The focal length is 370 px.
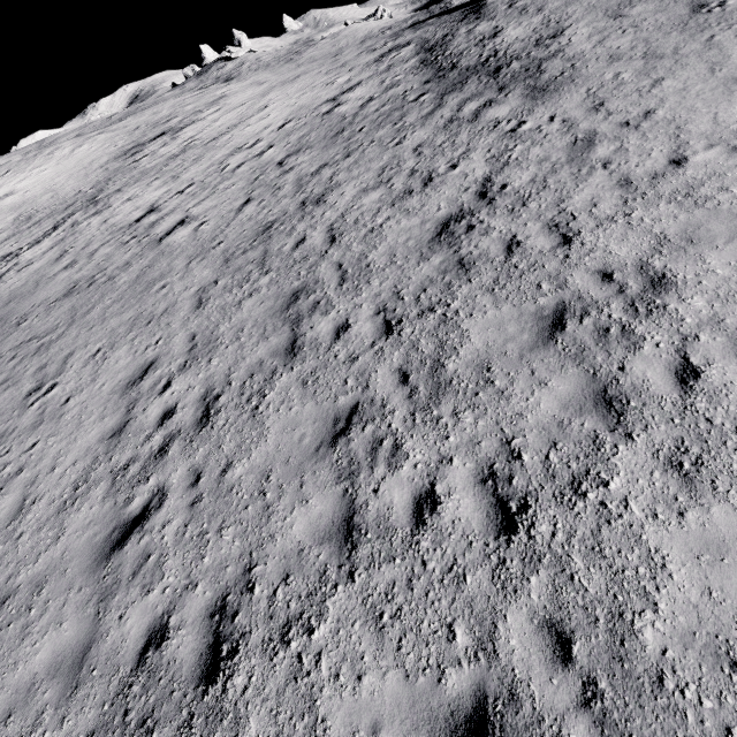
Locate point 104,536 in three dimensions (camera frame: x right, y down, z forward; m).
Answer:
(-4.58, 2.90, 6.39)

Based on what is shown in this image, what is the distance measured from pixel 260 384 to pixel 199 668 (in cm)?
457

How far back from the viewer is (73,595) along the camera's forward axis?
582cm

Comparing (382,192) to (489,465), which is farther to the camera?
(382,192)

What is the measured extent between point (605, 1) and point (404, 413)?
2084cm

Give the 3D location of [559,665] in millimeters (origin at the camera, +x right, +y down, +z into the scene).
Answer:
(1953, 3038, 3775)

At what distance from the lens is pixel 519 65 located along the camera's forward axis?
13992mm

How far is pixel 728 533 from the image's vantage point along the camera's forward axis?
404cm

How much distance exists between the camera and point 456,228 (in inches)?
352

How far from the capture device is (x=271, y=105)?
21.5 meters

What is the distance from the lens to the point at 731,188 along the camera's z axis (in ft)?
23.4

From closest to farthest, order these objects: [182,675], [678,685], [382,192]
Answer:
[678,685] → [182,675] → [382,192]

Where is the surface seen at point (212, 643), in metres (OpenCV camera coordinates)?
(-2.02, 3.56, 4.78)

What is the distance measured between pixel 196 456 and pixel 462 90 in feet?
51.8

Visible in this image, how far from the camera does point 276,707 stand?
13.7 ft

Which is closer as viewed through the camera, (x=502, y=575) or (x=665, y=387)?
(x=502, y=575)

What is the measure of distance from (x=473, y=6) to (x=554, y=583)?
32.5 metres

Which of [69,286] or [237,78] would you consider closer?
[69,286]

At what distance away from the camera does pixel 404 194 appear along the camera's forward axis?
10.7m

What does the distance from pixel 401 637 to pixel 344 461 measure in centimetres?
243

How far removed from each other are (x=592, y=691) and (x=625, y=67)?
15790 mm

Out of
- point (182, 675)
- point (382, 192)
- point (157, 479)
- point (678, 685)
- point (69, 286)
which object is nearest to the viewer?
point (678, 685)

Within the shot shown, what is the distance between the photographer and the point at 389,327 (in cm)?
755
